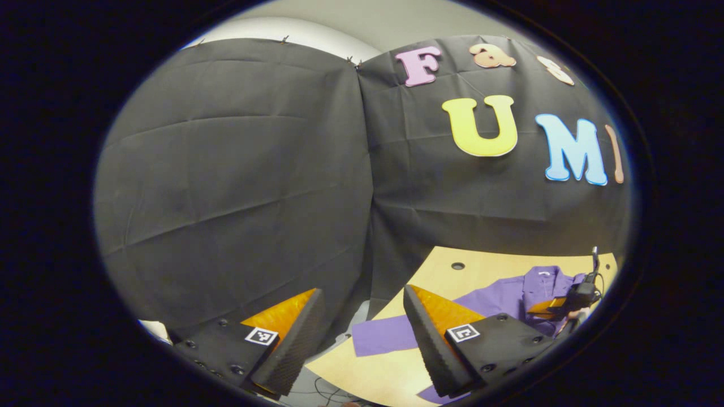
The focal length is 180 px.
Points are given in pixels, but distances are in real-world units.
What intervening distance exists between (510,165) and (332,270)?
1.054m

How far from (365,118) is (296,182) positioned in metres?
0.762

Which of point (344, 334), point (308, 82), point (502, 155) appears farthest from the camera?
point (344, 334)

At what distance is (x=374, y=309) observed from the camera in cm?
118.9

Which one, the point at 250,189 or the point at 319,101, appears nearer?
the point at 250,189

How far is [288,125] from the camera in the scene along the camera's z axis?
2.384 feet

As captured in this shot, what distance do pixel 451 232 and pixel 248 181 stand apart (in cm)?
95.2

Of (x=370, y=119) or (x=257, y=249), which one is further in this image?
(x=370, y=119)

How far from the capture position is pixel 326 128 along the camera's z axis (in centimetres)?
90.6

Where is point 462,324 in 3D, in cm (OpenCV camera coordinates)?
(6.0, 7.9, 7.2)

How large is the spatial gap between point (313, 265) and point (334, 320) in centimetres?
47.8

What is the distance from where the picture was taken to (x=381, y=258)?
1.201m

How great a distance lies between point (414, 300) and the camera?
11.7cm

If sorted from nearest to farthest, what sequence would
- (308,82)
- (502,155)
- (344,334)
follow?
(502,155) → (308,82) → (344,334)

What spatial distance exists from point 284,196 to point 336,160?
39.2 cm

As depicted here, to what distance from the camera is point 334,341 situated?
0.882 m

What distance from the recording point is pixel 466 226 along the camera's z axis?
2.480 ft

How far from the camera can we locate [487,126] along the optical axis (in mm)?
607

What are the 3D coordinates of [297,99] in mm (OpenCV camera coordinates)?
(-336, -642, 748)

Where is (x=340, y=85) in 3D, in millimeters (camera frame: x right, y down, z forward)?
(-149, -947, 974)

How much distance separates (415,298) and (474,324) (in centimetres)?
6.0

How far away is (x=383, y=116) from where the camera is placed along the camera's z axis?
103.9 centimetres
